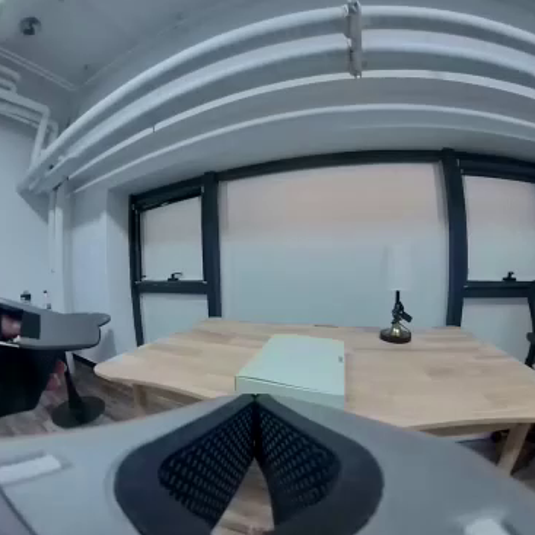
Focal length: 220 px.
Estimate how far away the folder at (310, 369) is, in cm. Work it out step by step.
Real size ≈ 23.5 cm
Edge pixels: (251, 360), (345, 375)
Size in pixels = √((345 − 251)² + (375 − 360)²) = 95 px
Distance from the camera = focal length × real size / size in pixels = 220 × 23.5 / 95 = 54.4 cm
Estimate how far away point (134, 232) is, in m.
1.887
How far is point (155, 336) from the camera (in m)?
1.966
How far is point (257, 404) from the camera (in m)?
0.101
